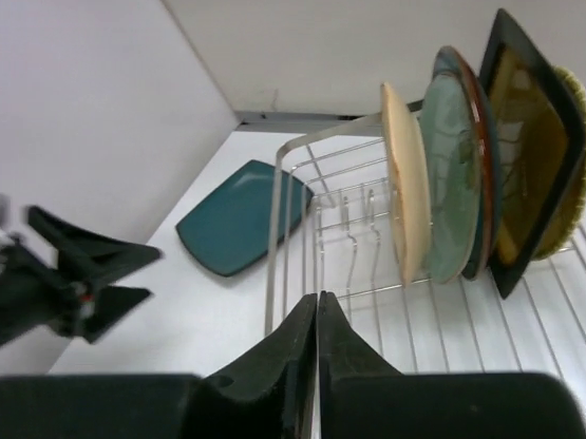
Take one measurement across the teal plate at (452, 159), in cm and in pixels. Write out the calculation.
Real size ≈ 17.3 cm
Edges: (448, 72), (454, 276)
Size in the image = √((454 - 448)² + (276 - 72)²) = 204 px
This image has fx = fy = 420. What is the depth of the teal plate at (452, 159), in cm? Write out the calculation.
Distance from the camera = focal length · real size / size in the image = 420 · 17.3 / 204 = 35.6 cm
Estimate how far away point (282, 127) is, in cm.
75.2
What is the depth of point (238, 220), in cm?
60.6
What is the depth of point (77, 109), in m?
0.585
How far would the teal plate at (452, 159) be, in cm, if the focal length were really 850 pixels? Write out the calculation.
Distance from the camera = focal length · real size / size in the image = 850 · 17.3 / 204 = 72.1 cm
